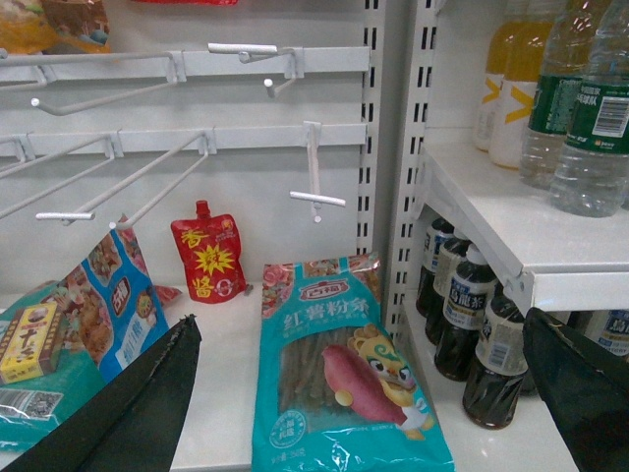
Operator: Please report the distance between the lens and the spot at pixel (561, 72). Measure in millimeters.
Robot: 378
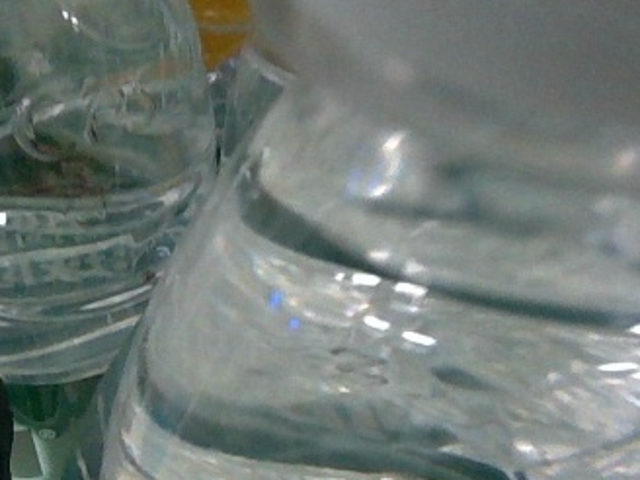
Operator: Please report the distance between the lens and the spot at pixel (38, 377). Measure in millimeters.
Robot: 129
